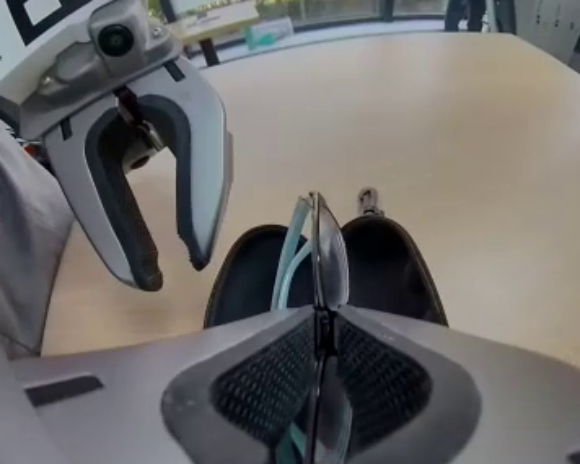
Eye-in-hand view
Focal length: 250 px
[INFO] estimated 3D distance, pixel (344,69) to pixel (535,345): 45.5 cm
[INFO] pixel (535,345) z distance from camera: 12.8 cm
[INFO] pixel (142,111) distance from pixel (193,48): 215.9 cm
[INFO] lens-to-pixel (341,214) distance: 22.4 cm
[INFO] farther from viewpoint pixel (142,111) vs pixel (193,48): pixel (193,48)
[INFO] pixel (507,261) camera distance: 16.4 cm
